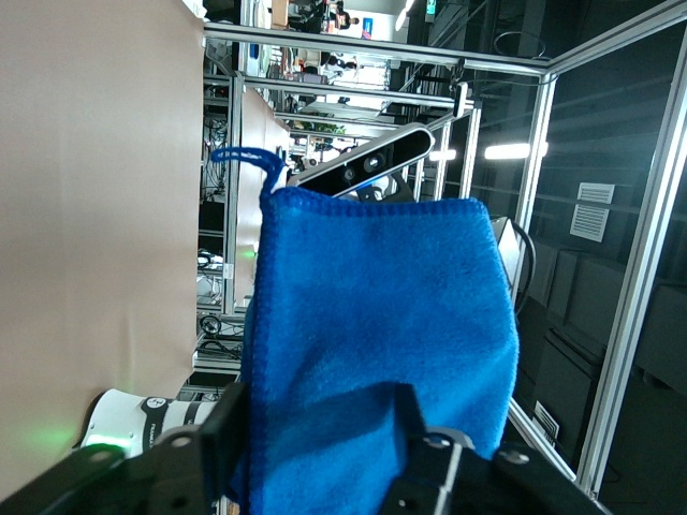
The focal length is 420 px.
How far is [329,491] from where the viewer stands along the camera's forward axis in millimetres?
144

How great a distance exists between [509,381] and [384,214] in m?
0.081

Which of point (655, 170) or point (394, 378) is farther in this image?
point (655, 170)

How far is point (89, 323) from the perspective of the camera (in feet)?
2.666

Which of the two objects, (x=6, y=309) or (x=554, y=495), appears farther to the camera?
(x=6, y=309)

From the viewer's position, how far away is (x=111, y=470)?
10.2 centimetres

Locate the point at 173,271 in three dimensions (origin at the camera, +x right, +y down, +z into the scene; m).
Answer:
(-0.527, 0.030, 1.260)

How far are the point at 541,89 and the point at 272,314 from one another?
4.838 ft

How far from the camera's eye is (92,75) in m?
0.758

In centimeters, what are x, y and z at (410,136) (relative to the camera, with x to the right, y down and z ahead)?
(4.6, -9.1, 30.2)

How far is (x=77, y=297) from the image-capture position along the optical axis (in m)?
0.764

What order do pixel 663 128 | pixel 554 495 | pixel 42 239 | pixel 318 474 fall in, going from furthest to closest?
1. pixel 663 128
2. pixel 42 239
3. pixel 318 474
4. pixel 554 495

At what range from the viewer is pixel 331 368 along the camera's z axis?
151 mm

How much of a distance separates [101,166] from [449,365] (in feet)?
2.840

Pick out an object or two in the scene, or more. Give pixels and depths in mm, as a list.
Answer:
- towel [376,354]: 154 mm

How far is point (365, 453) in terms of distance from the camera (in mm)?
149

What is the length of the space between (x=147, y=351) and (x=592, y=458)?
1121 mm

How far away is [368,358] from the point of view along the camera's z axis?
0.153 m
